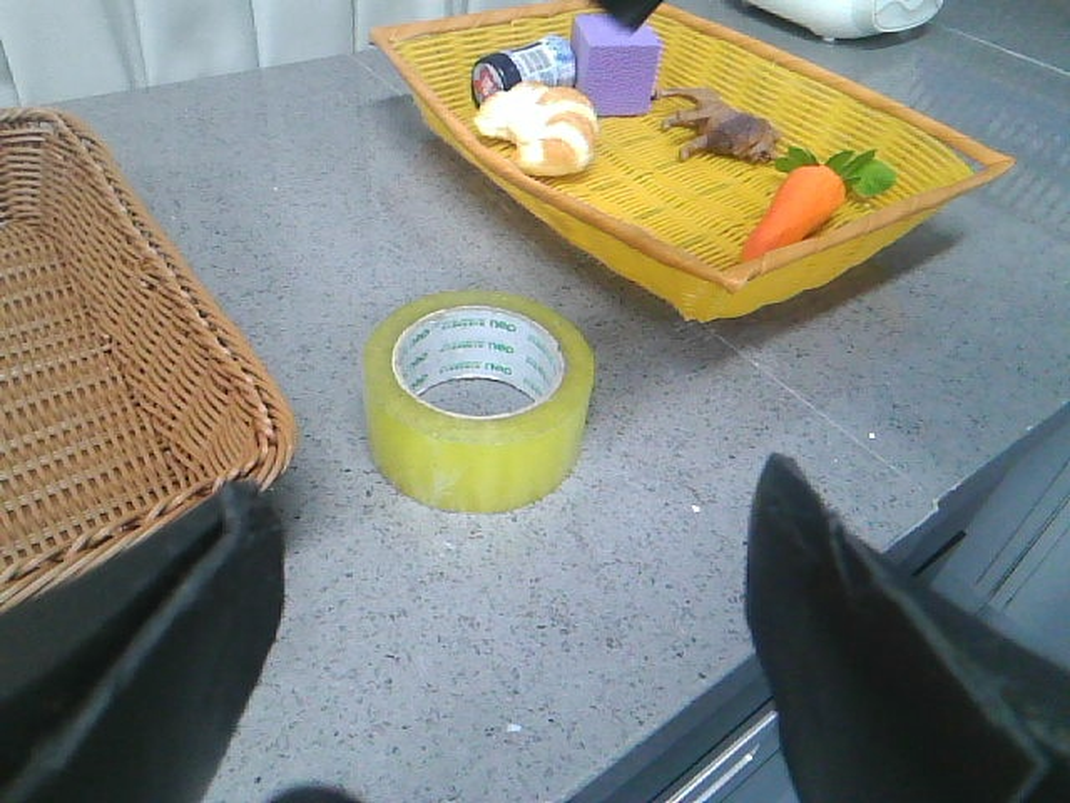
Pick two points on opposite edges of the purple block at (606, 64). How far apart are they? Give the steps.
True size ≈ 6.6 cm
Opposite edges: (577, 64), (659, 64)
Size in pixels = 659 - 577 = 82 px
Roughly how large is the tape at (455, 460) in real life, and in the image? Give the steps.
True size ≈ 10.1 cm
Opposite edges: (365, 401), (587, 401)
Size in pixels = 587 - 365 = 222 px
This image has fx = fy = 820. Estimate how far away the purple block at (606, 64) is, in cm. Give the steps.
Distance = focal length · true size / size in pixels = 820 · 6.6 / 82 = 66.0 cm
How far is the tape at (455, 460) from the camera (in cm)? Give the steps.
Distance = focal length · true size / size in pixels = 820 · 10.1 / 222 = 37.3 cm
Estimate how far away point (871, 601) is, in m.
0.084
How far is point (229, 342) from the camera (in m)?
0.355
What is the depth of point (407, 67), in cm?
58.1
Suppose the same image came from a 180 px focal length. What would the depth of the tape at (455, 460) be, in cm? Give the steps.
Distance = focal length · true size / size in pixels = 180 · 10.1 / 222 = 8.2 cm
